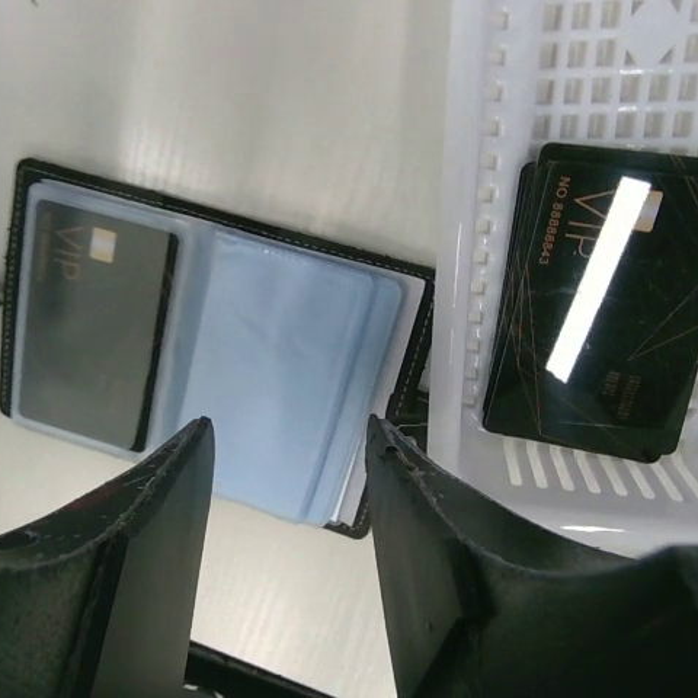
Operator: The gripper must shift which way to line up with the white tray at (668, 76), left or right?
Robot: Right.
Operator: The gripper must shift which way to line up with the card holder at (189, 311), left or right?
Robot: Left.
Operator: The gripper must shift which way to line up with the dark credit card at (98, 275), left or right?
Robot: Left.
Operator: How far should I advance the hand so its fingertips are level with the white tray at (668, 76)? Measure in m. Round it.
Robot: Approximately 0.08 m.
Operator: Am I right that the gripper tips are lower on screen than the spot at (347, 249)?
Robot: Yes.
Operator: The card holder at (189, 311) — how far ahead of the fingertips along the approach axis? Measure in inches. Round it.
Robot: Approximately 2 in.
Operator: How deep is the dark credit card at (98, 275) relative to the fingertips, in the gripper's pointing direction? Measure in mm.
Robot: Approximately 71 mm.
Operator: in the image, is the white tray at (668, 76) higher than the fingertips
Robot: Yes.
